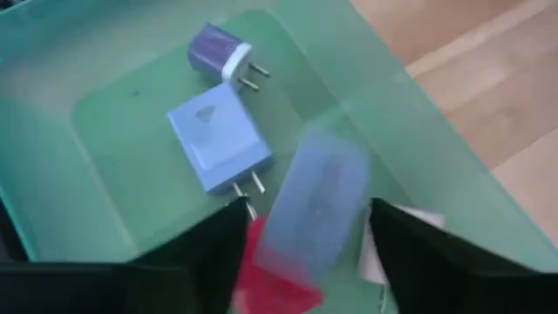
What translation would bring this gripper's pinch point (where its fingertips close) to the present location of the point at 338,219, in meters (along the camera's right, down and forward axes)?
(0.019, 0.011, 0.032)

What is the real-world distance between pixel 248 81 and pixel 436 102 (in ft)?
0.451

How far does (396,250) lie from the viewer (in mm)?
84

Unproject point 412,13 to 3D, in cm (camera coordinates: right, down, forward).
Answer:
(10.5, -11.7, 22.3)

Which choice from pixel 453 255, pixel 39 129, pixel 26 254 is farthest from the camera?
pixel 39 129

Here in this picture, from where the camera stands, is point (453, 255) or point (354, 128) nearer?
point (453, 255)

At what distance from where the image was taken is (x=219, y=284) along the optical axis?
73 mm

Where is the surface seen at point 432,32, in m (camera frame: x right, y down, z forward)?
(0.119, -0.100, 0.219)

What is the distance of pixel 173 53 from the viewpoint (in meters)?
0.209

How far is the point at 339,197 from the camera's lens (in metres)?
0.143

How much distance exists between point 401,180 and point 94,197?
20.5 cm

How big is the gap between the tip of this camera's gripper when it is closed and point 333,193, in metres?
0.037

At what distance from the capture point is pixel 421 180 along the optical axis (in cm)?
19.3

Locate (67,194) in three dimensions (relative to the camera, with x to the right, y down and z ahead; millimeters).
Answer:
(-140, 23, 183)

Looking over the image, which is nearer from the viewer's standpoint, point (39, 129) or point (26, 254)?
point (26, 254)

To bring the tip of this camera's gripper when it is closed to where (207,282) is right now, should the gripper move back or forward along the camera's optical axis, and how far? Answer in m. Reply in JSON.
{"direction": "back", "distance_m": 0.045}

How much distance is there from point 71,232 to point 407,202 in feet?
0.720

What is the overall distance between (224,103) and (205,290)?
126 millimetres

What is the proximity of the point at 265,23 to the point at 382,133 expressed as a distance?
121mm

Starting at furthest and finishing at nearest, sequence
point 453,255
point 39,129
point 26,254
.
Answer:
1. point 39,129
2. point 26,254
3. point 453,255

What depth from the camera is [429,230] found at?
76 millimetres

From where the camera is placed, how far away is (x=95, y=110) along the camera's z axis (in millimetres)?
197

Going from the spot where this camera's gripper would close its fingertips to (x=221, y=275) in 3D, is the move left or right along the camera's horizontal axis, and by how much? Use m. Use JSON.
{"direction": "left", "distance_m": 0.026}

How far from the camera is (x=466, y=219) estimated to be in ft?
0.616

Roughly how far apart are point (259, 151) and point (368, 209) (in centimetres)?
8.3

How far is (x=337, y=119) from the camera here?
0.659ft

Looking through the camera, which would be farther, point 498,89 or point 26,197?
point 498,89
